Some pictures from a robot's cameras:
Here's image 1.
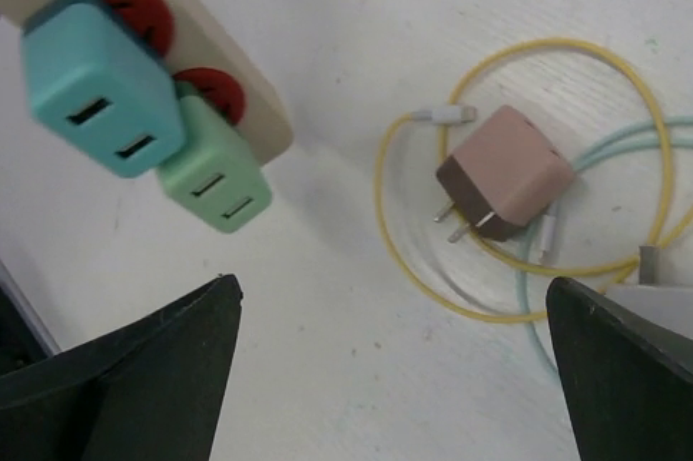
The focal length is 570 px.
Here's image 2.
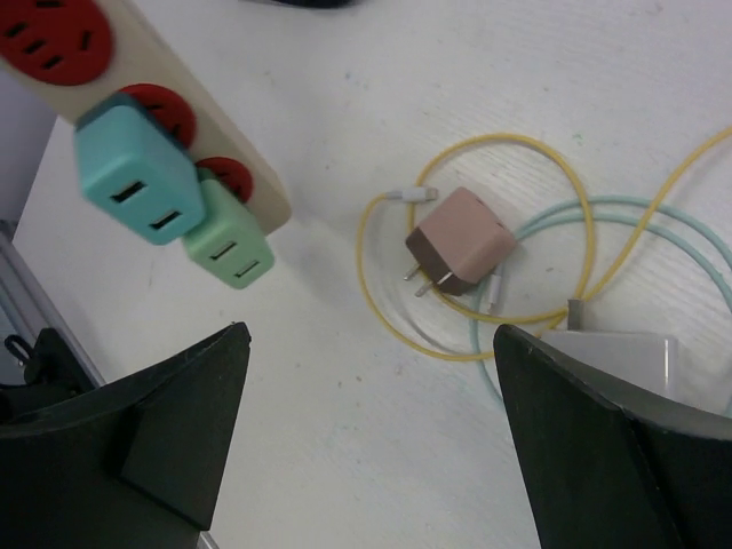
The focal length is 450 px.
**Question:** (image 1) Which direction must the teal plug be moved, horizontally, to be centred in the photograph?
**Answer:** right

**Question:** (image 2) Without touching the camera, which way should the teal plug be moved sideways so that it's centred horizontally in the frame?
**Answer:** right

